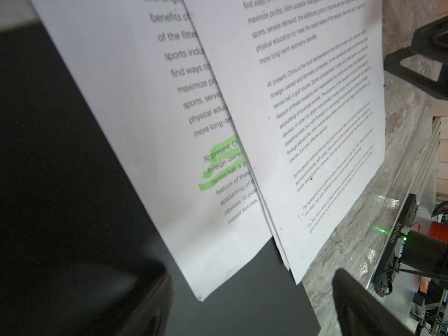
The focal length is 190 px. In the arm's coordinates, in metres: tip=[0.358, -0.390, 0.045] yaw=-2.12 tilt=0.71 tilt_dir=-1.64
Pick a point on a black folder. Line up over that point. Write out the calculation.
Black folder: pixel (62, 174)
Spot straight below the gripper: (221, 255)
Error right in the picture ≈ -0.064 m
Error up in the picture ≈ 0.055 m
Picture right, in the arm's axes = (cos(yaw), sin(yaw)) = (cos(-2.12), sin(-2.12)) = (-0.522, -0.853)
Picture up, in the arm's axes = (-sin(yaw), cos(yaw)) = (0.853, -0.522)
Move = error right × picture right + error up × picture up = -0.064 × (-0.522, -0.853) + 0.055 × (0.853, -0.522) = (0.080, 0.026) m
Target = tip + move = (0.358, -0.390) + (0.080, 0.026) = (0.438, -0.364) m
Length of the move = √(0.080² + 0.026²) = 0.084 m
Lined up to begin with (within 0.02 m)? 0.084 ≥ 0.02, so no
